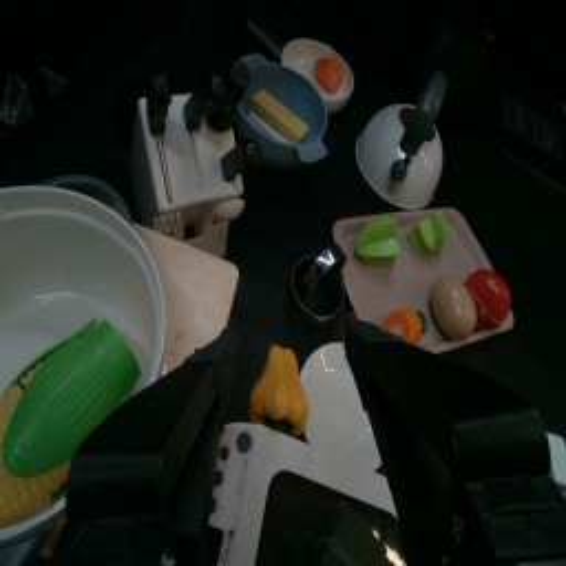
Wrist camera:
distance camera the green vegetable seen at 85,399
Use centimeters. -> approximately 17.7 centimeters
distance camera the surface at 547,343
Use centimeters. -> approximately 47.6 centimeters
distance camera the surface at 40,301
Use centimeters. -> approximately 22.9 centimeters
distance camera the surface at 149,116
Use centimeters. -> approximately 28.4 centimeters
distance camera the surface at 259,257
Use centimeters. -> approximately 41.8 centimeters
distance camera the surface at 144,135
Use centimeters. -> approximately 29.4 centimeters
